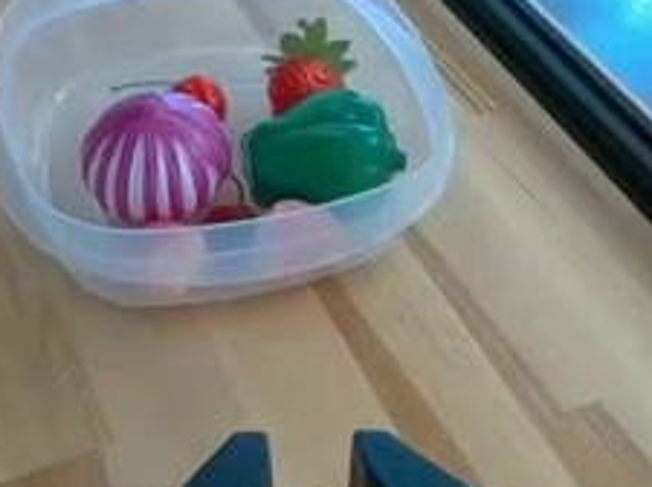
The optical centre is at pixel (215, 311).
Tell me the x, y and z of the green pepper as seen from the camera, in cm, with x right, y up, z forward.
Answer:
[3.0, 6.0, 34.6]
so where's the magenta onion relative to the camera? x, y, z please, in cm, axes x right, y up, z forward.
Answer:
[-2.8, 6.2, 34.7]
